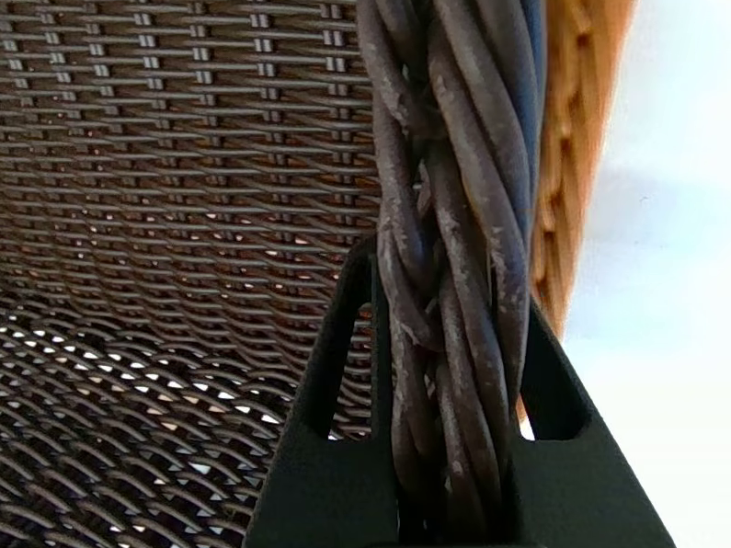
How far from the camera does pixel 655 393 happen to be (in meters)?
0.30

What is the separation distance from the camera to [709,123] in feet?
0.80

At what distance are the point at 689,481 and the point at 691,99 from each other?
193mm

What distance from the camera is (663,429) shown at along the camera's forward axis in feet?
0.99

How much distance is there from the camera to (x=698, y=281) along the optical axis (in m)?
0.27

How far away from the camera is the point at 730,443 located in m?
0.29

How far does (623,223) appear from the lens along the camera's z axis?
273 millimetres

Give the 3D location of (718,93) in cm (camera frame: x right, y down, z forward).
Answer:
(14.2, -7.3, 23.8)

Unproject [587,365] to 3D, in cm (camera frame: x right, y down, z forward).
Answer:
(11.5, 4.8, 30.7)

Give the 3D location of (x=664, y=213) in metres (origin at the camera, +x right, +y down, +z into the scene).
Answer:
(0.133, -0.027, 0.263)

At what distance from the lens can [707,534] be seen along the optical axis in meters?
0.31

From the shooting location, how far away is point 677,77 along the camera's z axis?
0.24 meters

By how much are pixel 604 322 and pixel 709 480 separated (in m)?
0.10

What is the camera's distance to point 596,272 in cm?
28.7
